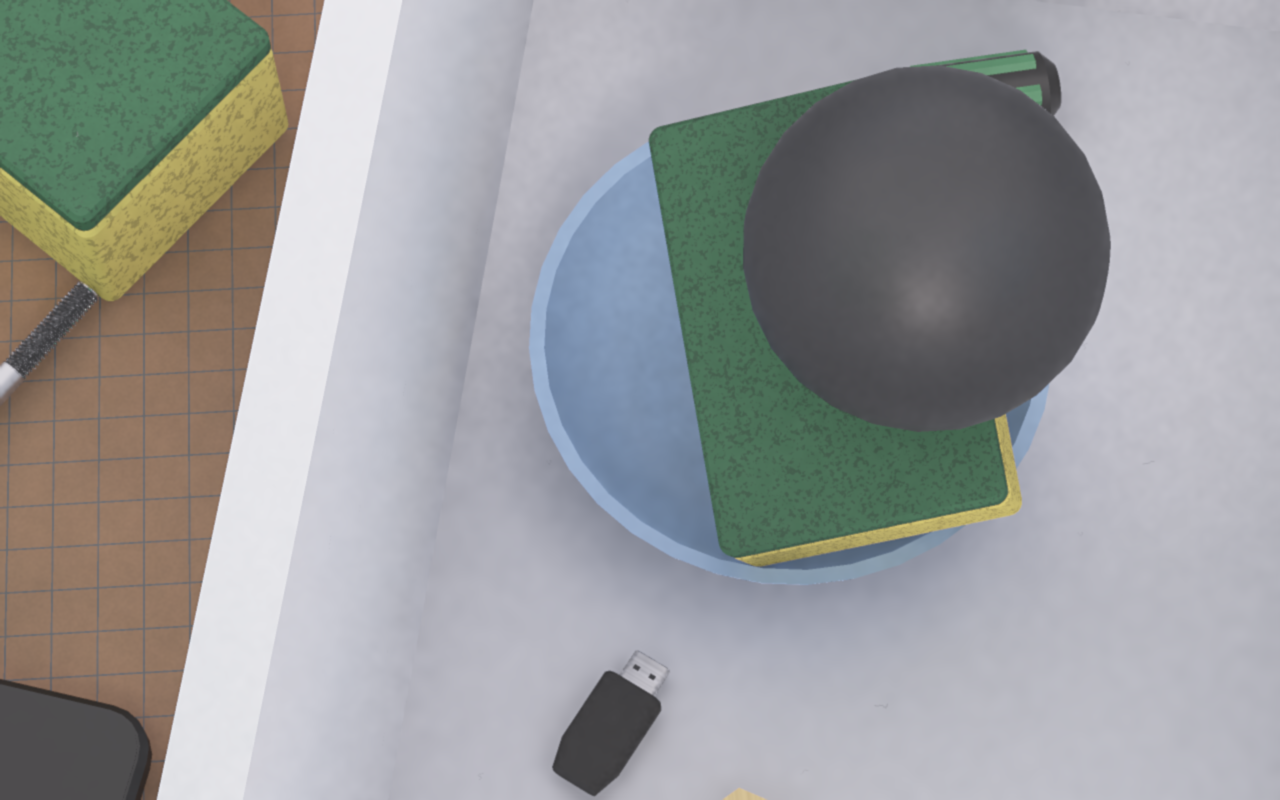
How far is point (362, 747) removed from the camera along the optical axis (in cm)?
58.7

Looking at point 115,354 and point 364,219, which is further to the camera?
point 115,354

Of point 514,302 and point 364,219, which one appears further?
point 514,302

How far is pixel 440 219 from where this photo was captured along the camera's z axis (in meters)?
0.598

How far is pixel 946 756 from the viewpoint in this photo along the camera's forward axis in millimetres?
639

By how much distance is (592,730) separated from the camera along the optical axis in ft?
2.079

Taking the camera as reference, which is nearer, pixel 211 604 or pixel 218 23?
pixel 211 604

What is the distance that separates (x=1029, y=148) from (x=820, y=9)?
15.9 cm

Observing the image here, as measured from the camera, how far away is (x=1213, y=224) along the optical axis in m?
0.684

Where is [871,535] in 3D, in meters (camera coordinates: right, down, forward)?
(0.044, 0.026, 0.616)

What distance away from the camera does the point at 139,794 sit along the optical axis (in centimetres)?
63.6

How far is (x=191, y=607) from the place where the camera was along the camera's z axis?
65.5 centimetres

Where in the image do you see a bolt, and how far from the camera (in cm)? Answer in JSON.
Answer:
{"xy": [45, 338], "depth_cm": 67.1}

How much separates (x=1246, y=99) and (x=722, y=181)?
13.8 cm

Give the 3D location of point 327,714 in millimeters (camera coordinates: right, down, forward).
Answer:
(-52, 52, 538)

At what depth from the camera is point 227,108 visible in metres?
0.664

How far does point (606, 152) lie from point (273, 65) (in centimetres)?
7.4

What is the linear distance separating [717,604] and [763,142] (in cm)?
9.6

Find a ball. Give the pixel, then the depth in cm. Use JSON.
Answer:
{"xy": [926, 248], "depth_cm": 54.4}
